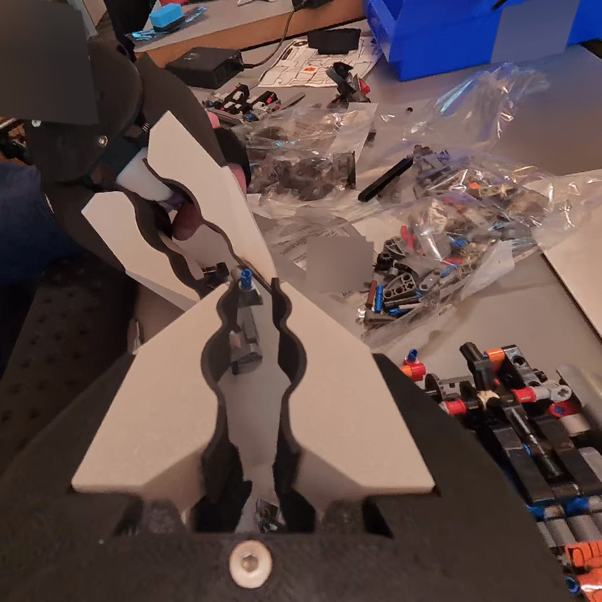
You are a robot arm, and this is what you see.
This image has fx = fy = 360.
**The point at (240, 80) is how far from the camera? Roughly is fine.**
The camera is 55cm from the point at (240, 80).

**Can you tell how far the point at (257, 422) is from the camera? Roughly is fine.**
The depth is 23cm.

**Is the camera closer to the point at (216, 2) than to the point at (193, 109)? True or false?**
false

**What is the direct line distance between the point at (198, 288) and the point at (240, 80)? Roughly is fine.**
Straight line: 51cm.

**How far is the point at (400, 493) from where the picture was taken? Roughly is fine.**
It's roughly 6cm from the lens.

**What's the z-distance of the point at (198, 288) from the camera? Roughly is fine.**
Somewhere near 17cm.

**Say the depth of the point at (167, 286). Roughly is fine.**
Depth: 17cm.

